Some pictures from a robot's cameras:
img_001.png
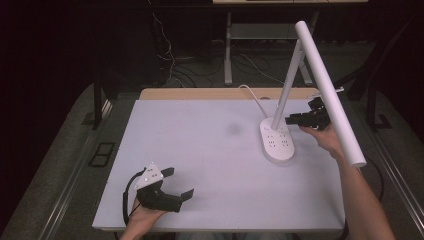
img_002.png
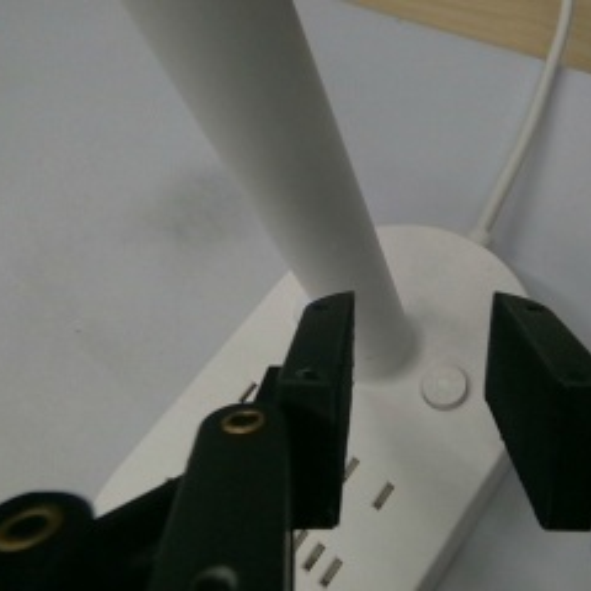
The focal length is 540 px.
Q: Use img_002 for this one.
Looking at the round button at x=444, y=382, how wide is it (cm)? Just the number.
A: 1.3
